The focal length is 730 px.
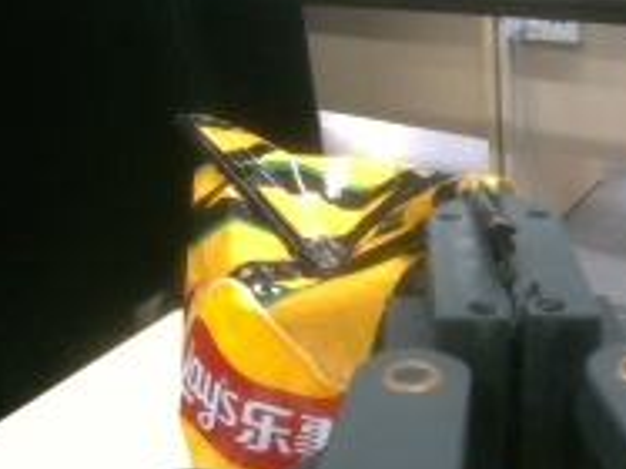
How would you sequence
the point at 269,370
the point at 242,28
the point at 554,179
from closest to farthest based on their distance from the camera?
the point at 269,370, the point at 242,28, the point at 554,179

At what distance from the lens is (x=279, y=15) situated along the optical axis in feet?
4.419

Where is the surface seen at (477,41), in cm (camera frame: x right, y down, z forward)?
(37.1, -43.6, 160.1)

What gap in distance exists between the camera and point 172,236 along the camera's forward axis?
1.602m

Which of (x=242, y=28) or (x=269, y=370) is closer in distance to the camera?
(x=269, y=370)

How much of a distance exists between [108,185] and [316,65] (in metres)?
0.752

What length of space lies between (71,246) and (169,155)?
0.869 ft

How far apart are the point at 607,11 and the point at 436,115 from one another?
0.864 m

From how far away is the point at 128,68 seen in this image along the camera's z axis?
1.447 meters

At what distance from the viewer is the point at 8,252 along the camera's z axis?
1356 millimetres

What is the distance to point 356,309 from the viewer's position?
128 millimetres

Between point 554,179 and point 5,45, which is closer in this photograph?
point 5,45

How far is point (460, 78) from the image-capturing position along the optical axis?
168.0cm

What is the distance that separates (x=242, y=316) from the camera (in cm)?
12.7

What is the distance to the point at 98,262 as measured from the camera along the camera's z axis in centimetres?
149.4

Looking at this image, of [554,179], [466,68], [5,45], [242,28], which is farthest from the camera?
[554,179]

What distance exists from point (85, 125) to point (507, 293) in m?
1.407

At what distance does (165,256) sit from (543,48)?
0.937m

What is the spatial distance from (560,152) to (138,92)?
93.9cm

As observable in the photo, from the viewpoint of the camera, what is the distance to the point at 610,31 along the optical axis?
4.697 feet

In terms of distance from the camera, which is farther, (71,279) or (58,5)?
(71,279)

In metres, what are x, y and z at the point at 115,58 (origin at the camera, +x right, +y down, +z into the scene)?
(-0.363, -0.331, 1.419)

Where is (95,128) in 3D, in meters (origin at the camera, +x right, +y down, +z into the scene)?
(-0.398, -0.198, 1.422)
